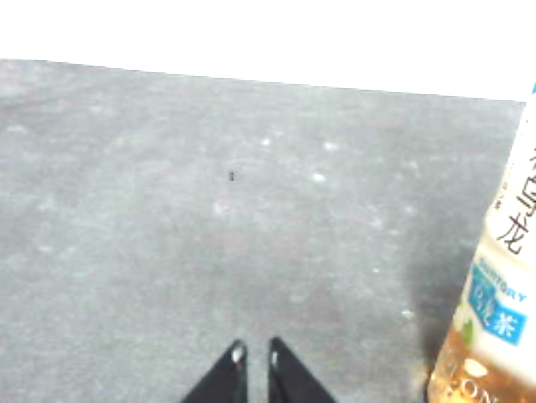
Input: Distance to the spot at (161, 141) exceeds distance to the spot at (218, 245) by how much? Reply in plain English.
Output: I'd say 0.145 meters.
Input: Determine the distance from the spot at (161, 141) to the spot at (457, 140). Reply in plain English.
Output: Somewhere around 0.306 meters.
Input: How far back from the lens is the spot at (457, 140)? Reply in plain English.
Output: It's 0.584 meters away.
